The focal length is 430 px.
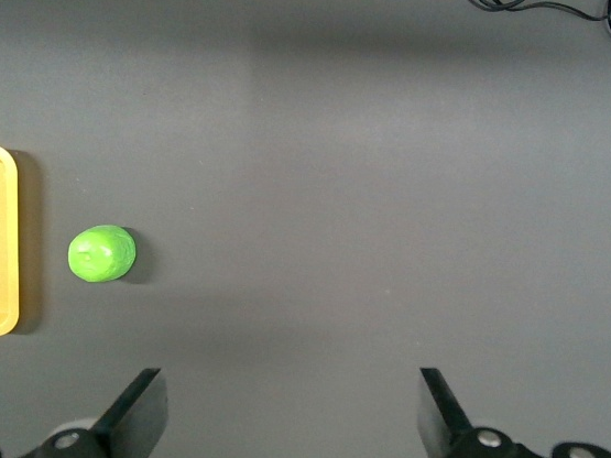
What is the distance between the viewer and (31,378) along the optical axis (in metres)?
0.63

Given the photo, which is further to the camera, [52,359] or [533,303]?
[52,359]

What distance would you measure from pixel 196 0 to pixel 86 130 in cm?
22.8

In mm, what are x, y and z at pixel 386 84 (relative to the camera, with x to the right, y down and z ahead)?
(107, -189, 556)

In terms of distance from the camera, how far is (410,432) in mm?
609

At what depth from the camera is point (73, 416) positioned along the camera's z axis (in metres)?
0.63

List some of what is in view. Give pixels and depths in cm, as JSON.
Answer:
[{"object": "apple", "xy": [102, 254], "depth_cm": 53.1}]

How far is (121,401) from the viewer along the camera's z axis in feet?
0.41

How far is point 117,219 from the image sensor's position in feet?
1.95

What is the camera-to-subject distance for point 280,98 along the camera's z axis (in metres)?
0.56

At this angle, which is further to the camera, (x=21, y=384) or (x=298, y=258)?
(x=21, y=384)

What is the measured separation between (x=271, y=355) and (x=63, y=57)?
1.626 ft

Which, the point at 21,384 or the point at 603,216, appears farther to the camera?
the point at 21,384

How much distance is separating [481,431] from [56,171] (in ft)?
2.08

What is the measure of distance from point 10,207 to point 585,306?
0.79m

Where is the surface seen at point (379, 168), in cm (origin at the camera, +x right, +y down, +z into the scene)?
(9.8, -8.0, 56.9)

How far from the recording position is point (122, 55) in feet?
1.87

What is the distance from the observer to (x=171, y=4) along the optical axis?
55.9cm
